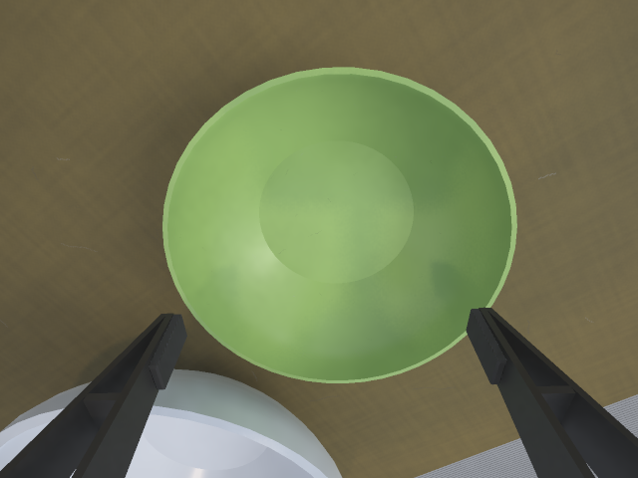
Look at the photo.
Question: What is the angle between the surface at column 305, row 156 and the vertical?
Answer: Approx. 90 deg.

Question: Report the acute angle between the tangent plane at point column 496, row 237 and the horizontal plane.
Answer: Approx. 72 deg.

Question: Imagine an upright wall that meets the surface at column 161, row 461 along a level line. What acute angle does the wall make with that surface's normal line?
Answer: Approx. 36 deg.

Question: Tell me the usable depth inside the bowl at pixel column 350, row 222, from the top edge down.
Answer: Approx. 1.3 inches.

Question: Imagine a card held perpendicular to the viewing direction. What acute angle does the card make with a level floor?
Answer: Approx. 26 deg.

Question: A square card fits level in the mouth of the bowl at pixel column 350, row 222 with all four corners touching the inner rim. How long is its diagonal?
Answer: Approx. 4.6 inches.

